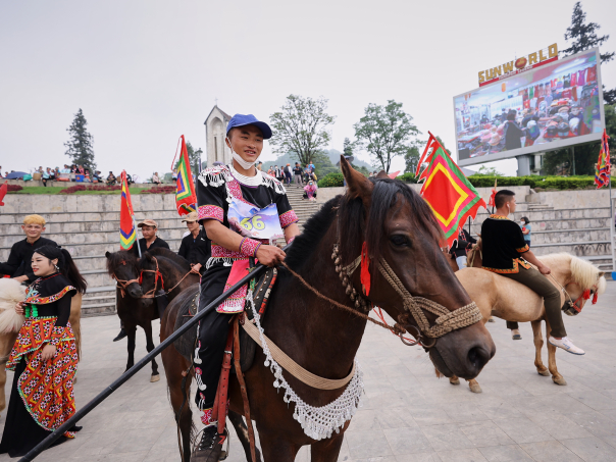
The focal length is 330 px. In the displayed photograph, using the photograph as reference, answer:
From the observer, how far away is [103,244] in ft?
46.3

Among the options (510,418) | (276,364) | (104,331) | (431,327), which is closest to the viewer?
(431,327)

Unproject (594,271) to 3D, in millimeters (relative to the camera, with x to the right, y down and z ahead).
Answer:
(4331, 618, 4978)

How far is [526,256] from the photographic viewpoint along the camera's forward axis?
4797 millimetres

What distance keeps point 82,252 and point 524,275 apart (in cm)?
1544

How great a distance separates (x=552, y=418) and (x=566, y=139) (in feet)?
93.7

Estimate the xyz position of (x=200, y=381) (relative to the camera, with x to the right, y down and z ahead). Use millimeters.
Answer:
(-620, 870, 1924)

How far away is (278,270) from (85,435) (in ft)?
12.6

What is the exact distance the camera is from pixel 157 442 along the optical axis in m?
3.71

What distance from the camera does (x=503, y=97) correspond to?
2853 centimetres

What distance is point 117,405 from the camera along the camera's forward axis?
4.70 meters

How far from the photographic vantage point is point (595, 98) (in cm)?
2329

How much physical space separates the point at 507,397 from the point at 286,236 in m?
3.92

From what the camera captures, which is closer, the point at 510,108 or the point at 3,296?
the point at 3,296

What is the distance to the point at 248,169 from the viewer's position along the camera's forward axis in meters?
2.09

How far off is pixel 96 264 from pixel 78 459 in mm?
11767

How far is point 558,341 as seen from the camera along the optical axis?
4659mm

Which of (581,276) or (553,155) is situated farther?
(553,155)

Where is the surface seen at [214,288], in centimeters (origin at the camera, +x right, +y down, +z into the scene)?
(-56, 35, 202)

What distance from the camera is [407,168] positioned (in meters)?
55.1

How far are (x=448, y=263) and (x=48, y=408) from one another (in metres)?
4.85

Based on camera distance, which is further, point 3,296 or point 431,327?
point 3,296

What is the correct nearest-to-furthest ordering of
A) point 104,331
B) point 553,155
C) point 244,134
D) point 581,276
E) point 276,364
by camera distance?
point 276,364 < point 244,134 < point 581,276 < point 104,331 < point 553,155
